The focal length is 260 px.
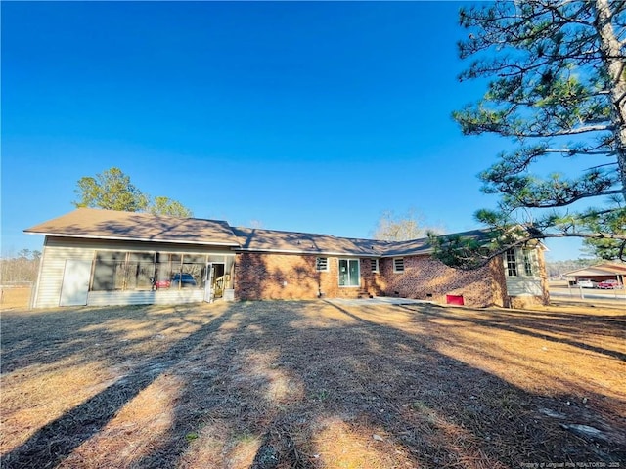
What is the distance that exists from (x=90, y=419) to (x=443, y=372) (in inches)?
171

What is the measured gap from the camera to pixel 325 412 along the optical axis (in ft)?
8.85

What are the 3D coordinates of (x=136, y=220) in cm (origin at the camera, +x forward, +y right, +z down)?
(1368, -932, -75)

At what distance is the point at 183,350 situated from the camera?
5012mm

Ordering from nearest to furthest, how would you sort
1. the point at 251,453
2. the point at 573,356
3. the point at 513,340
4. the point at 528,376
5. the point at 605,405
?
the point at 251,453, the point at 605,405, the point at 528,376, the point at 573,356, the point at 513,340

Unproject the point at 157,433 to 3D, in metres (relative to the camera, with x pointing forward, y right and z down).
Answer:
(2.32, -1.39, 1.78)

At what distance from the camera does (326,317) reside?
29.6ft

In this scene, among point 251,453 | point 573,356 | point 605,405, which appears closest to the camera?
point 251,453

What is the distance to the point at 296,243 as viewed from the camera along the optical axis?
15930 mm

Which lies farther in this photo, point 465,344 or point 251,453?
point 465,344

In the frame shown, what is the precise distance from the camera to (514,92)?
5617 millimetres

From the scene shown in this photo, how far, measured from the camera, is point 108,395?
3.10m

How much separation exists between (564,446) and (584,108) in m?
6.24

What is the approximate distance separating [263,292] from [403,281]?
813 cm

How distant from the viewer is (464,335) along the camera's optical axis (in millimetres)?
6262

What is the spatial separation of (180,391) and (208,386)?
1.08ft

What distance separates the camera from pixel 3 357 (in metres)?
4.59

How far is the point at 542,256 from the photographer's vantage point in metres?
13.5

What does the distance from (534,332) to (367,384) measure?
19.1ft

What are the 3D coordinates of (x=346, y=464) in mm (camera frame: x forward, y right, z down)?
(1913, 249, 1700)

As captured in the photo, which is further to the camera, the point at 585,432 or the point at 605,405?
the point at 605,405

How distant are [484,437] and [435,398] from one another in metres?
0.78

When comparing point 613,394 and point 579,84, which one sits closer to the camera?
point 613,394
